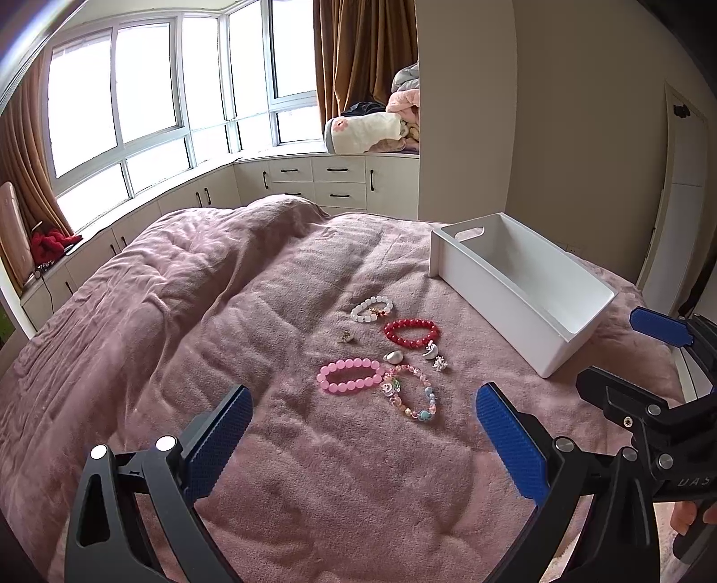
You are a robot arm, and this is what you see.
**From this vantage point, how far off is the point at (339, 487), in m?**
about 0.242 m

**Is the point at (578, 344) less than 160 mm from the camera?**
no

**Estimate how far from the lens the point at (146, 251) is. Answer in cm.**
about 69.6 cm

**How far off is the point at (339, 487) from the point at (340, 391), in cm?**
about 12.5 cm

